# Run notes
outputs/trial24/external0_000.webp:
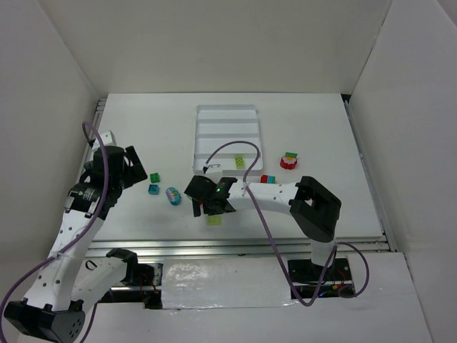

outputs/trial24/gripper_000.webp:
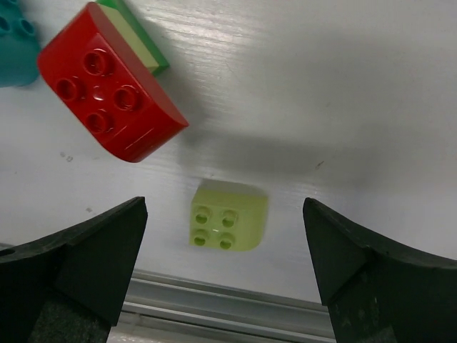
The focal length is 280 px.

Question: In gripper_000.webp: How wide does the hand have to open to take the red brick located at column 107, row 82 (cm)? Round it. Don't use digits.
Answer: Three centimetres.

